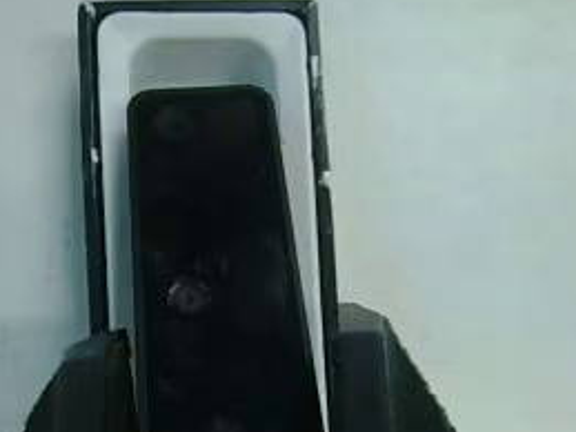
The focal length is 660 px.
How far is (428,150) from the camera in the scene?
0.17 metres

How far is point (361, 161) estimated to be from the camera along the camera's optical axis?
0.540 ft

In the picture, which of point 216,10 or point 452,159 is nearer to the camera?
point 216,10

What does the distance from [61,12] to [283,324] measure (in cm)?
9.8

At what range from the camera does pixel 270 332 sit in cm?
11.3

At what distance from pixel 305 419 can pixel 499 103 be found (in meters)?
0.10

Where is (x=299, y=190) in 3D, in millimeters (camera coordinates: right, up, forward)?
(2, 5, 137)

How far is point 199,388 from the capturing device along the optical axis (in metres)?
0.11

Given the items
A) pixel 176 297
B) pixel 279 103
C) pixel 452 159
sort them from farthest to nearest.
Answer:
pixel 452 159
pixel 279 103
pixel 176 297

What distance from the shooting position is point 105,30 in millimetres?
141

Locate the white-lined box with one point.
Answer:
(201, 12)

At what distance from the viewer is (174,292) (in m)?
0.11

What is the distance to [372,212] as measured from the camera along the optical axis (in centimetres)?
16.1

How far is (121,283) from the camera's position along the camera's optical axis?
0.411ft

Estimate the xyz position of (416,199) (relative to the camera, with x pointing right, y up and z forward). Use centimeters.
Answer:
(3.0, 0.3, 16.4)

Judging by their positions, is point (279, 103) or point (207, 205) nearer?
point (207, 205)

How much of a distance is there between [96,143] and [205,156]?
2.6cm

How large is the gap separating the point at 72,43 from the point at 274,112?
0.203ft
